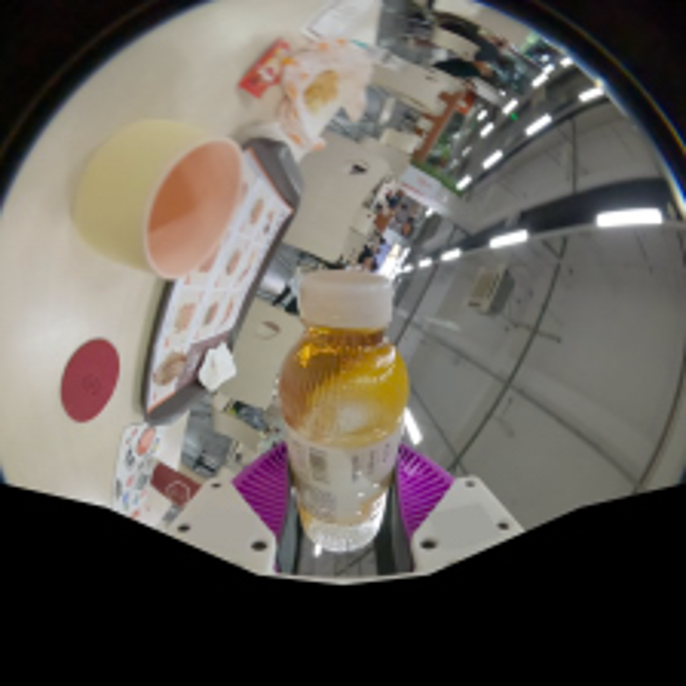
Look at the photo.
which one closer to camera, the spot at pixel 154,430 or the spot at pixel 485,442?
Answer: The spot at pixel 154,430 is closer.
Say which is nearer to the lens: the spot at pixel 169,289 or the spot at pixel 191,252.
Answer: The spot at pixel 191,252 is closer to the camera.
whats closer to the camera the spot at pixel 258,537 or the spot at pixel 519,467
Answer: The closer one is the spot at pixel 258,537.
